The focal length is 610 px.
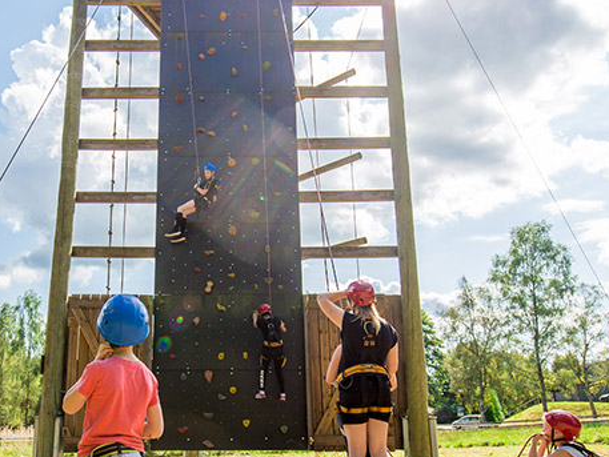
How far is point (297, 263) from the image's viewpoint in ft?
27.5

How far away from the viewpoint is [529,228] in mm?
38255

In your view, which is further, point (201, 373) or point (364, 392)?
point (201, 373)

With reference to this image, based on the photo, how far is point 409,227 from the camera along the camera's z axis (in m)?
8.92

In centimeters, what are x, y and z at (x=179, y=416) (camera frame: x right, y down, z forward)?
(-160, 238, 777)

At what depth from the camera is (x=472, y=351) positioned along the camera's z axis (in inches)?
1651

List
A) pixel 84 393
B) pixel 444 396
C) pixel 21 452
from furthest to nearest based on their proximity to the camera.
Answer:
pixel 444 396
pixel 21 452
pixel 84 393

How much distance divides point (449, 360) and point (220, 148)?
38286 millimetres

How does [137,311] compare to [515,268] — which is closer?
[137,311]

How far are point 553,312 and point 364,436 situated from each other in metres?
35.4

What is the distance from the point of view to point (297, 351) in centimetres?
822

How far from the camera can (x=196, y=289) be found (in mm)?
8114

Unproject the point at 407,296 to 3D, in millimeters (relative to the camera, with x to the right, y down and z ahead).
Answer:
(1402, 934, 8714)

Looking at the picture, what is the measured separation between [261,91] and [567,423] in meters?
5.73

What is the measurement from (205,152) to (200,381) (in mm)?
3110

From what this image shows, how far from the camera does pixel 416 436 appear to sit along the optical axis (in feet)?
27.3

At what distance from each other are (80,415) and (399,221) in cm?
521

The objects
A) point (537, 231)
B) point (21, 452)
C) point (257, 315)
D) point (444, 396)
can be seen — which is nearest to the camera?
point (257, 315)

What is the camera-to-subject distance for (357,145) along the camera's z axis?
370 inches

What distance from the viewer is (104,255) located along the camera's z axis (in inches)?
342

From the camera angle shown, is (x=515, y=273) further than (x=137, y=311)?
Yes

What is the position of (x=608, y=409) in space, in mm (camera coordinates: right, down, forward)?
(16382, 9797, 35317)

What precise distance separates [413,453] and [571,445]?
10.8ft
